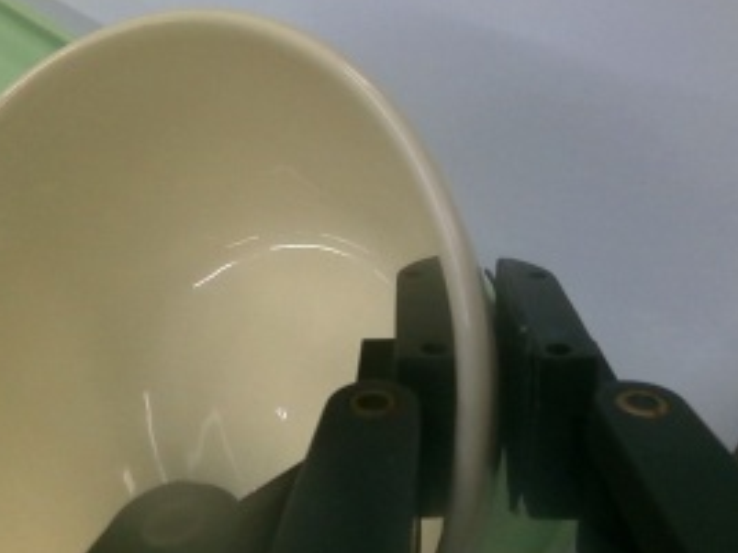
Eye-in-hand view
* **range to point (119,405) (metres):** 0.14
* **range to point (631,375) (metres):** 0.13
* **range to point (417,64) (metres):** 0.17
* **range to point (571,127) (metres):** 0.15
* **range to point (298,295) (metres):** 0.14
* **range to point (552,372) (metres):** 0.07
